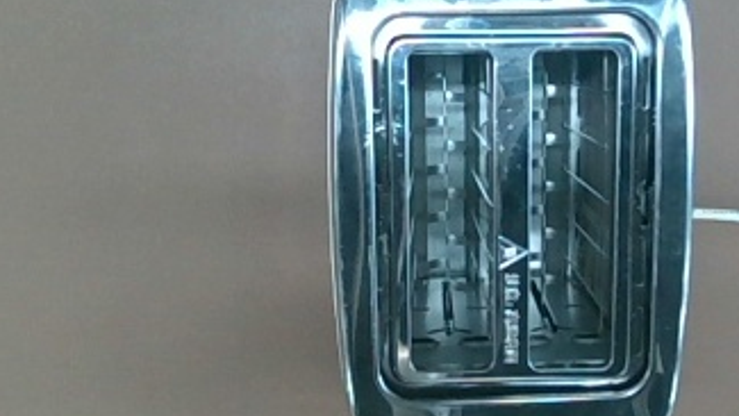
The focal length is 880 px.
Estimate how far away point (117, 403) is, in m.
0.572
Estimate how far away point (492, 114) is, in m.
0.374
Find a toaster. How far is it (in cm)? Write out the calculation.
Location: (512, 198)
Endpoints: (328, 195), (692, 195)
Apparent size = 692 - 328 = 364 px
Physical size ≈ 15.7 cm
Depth = focal length · physical size / apparent size = 880 · 15.7 / 364 = 38.0 cm
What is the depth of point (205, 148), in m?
0.552
